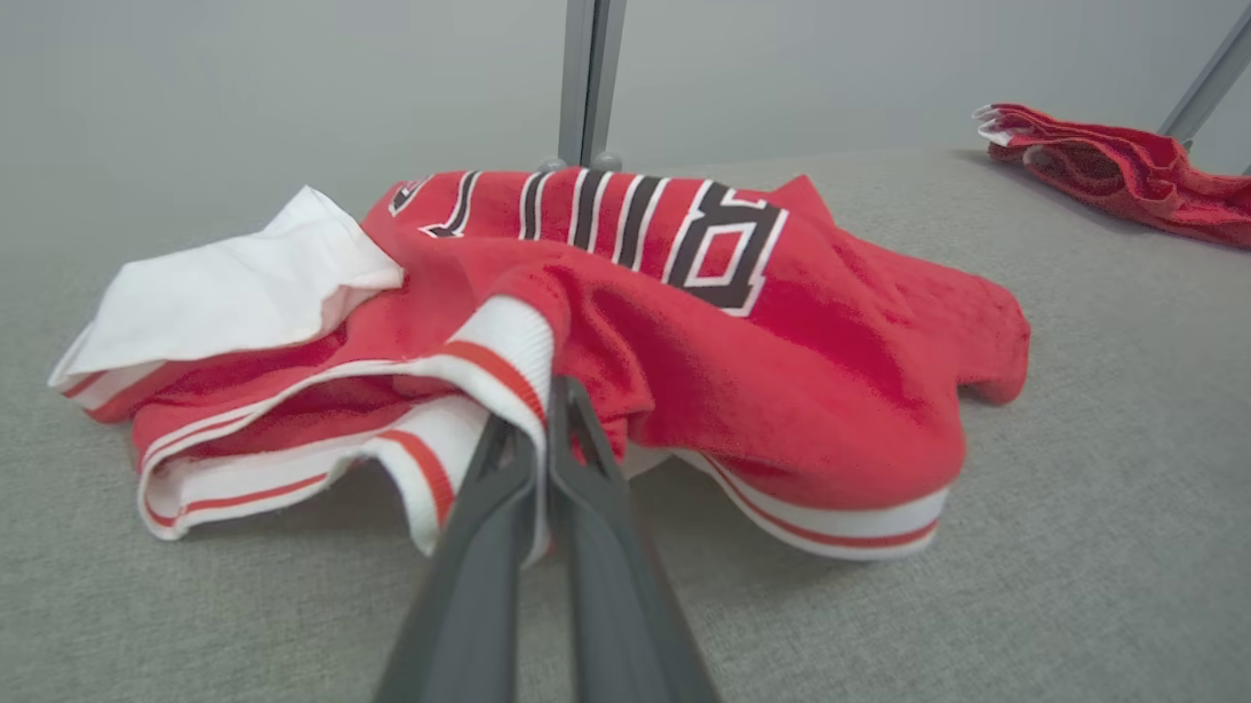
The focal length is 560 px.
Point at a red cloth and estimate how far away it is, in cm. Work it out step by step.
Position in the image: (1139, 172)
Edge pixels: (1123, 218), (1147, 132)
Span in the image = √((1147 − 1123)² + (218 − 132)²) = 89 px
Physical span ≈ 5.4 cm
Distance from the camera = focal length × physical span ÷ span in the image = 560 × 5.4 ÷ 89 = 34.0 cm
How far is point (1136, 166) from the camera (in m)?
0.34
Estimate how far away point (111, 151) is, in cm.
51.0
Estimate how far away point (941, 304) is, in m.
0.23
